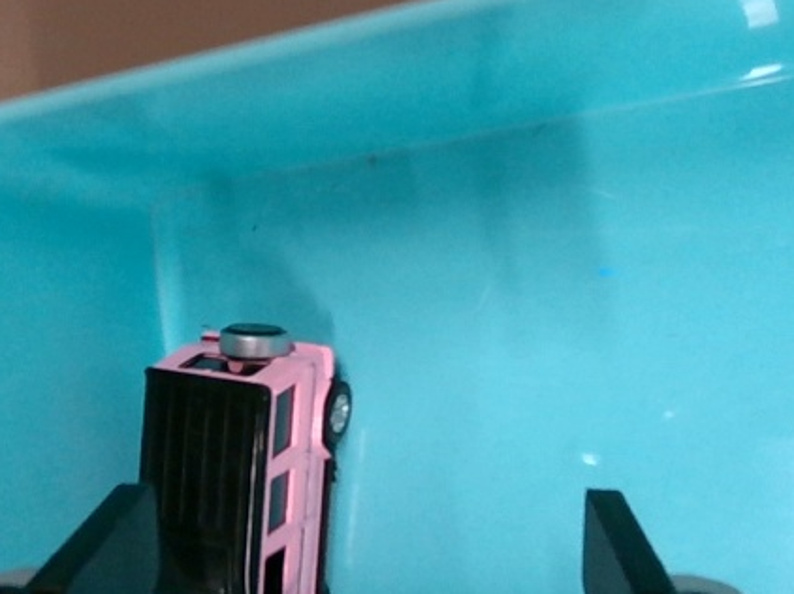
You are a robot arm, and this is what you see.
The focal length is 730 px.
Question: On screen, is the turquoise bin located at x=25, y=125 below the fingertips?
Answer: No

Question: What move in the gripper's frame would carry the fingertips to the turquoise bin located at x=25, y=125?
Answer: Left: 93 mm / up: 86 mm / forward: 37 mm

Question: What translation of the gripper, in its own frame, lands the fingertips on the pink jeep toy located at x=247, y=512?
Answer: Left: 37 mm / down: 19 mm / forward: 33 mm

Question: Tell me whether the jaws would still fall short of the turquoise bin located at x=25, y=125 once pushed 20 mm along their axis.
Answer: Yes

